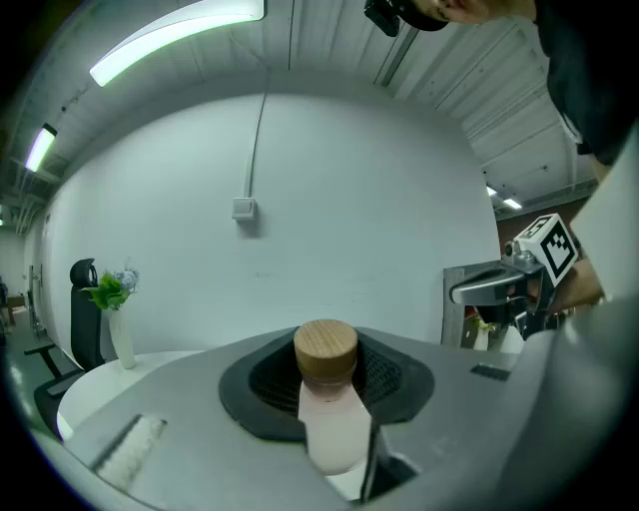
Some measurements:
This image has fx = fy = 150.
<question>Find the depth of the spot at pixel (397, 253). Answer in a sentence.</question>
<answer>The depth is 65.9 centimetres.</answer>
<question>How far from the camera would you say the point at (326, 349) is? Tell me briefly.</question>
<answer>6.6 centimetres from the camera.</answer>
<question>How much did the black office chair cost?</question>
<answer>The photo can't tell us its price.</answer>
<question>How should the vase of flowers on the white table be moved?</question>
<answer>Hold it upright with a steady grip.</answer>
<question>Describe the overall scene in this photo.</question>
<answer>A wide fisheye view shows an indoor room with a large pale wall, a ribbed ceiling and bright strip lights. A round wooden-topped object is close to the camera, with a vase of flowers on a white table and a black office chair to the left. On the right, part of a person and a device carrying a black-and-white square marker can be seen.</answer>
